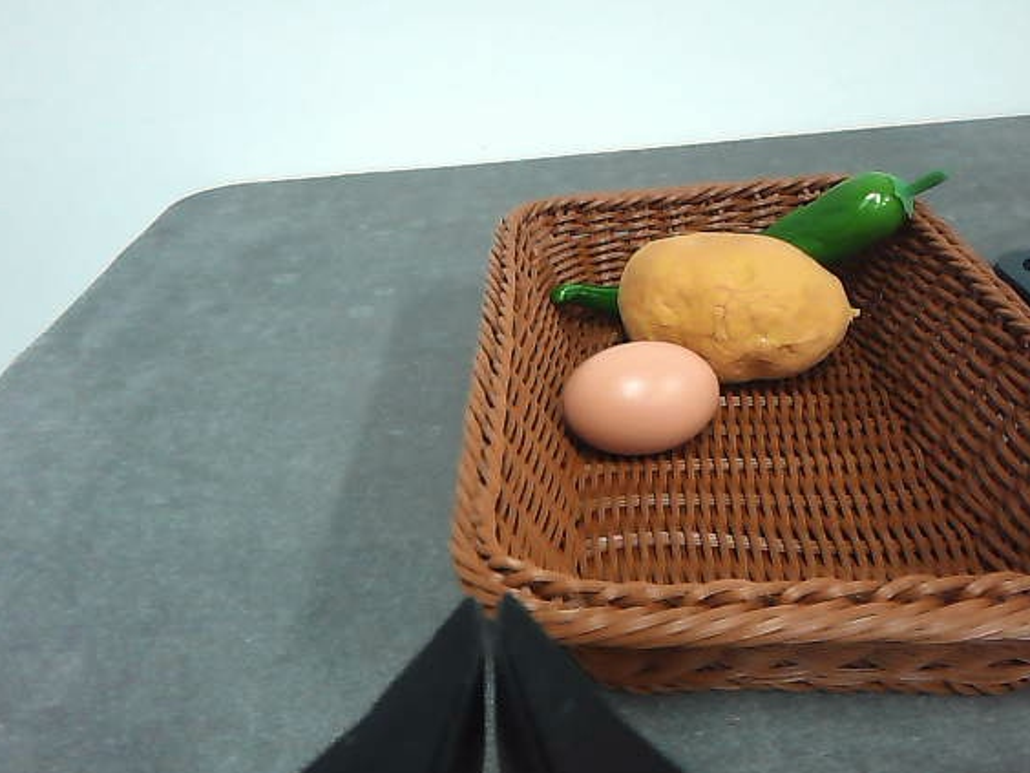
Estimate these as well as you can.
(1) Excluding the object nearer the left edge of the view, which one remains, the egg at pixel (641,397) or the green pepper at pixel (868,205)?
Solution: the green pepper
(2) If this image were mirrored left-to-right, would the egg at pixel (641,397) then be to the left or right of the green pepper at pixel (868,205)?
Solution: right
